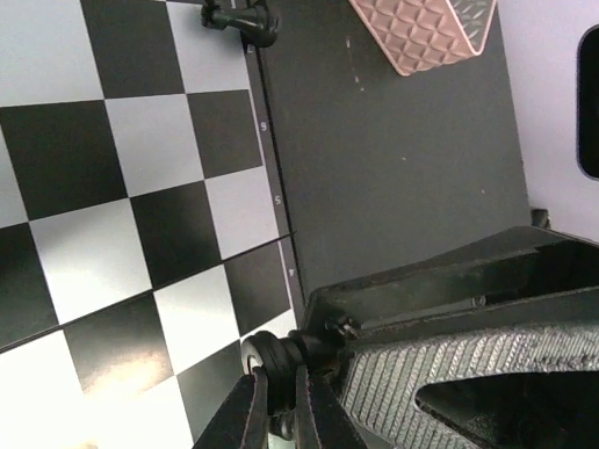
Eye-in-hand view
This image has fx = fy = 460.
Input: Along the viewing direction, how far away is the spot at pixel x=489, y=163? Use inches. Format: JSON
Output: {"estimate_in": 16.7}
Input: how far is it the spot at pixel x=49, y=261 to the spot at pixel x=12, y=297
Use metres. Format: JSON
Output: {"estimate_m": 0.014}
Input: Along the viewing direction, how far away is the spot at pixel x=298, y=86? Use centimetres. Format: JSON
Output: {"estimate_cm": 23.2}
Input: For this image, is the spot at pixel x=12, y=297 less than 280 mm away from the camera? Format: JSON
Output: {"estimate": true}
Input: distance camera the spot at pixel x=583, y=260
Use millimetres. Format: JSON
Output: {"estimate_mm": 125}
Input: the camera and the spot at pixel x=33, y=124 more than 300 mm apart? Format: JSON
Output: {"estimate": false}
